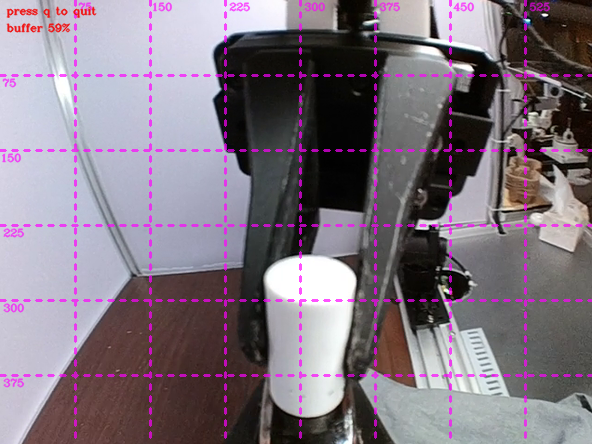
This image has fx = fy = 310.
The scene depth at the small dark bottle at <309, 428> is 5.9 centimeters.
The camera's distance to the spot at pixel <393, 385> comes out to 34.7 centimeters.
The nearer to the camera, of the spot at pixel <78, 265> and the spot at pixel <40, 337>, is the spot at pixel <40, 337>.
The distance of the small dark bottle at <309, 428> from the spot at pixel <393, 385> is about 35.1 centimeters.
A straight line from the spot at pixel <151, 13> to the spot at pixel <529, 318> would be 96.9 centimeters long.
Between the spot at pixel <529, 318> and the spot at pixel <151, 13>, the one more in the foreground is the spot at pixel <529, 318>.
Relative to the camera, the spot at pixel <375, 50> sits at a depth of 7.5 centimeters.
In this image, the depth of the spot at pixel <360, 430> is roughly 6.1 centimeters.
